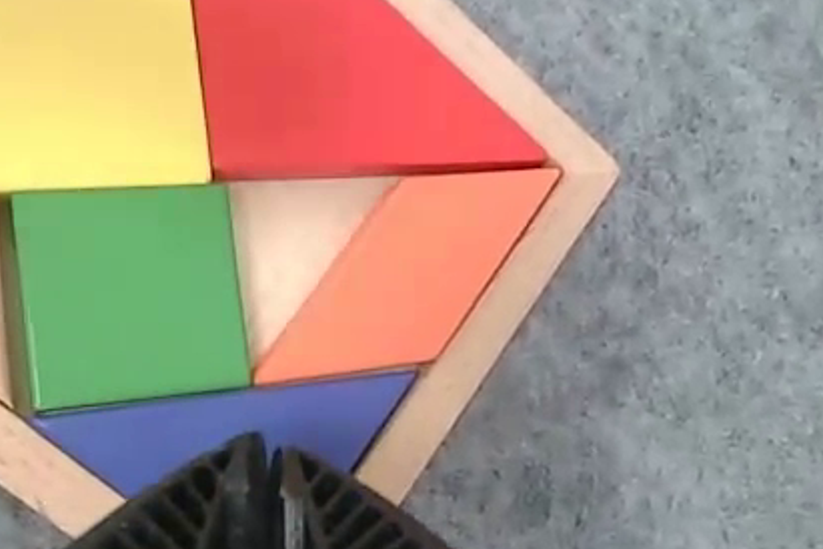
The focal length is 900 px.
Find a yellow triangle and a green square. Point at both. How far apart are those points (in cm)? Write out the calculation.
Yellow triangle: pixel (53, 81), depth ≈ 15.2 cm
Green square: pixel (129, 271), depth ≈ 15.1 cm
Offset across the image ≈ 3.4 cm
Depth offset = 15.2 - 15.1 = 0.1 cm
Total distance = sqrt(offset across the image^2 + depth offset^2) = sqrt(3.4^2 + 0.1^2) = 3.4 cm
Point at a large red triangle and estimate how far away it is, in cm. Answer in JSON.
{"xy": [325, 83], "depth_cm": 16.8}
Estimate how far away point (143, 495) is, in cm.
11.5
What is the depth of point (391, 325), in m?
0.166
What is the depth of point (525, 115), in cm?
18.0
